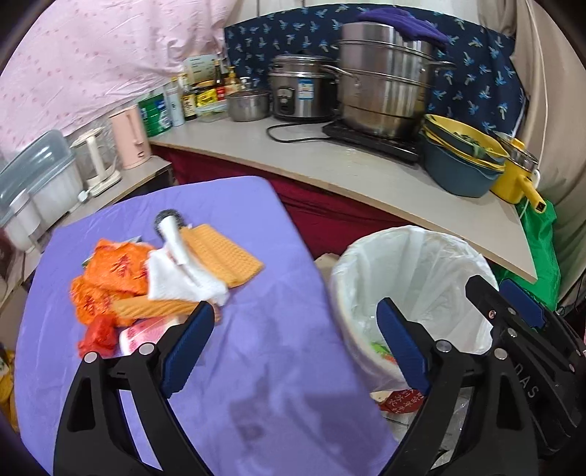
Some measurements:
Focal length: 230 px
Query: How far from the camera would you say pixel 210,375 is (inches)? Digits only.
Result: 8.1
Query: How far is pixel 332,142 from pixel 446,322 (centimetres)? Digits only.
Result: 52.8
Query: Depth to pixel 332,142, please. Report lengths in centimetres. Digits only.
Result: 59.0
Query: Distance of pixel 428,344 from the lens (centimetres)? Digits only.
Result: 6.9
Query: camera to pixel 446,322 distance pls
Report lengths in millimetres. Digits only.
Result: 315
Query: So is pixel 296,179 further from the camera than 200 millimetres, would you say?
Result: yes
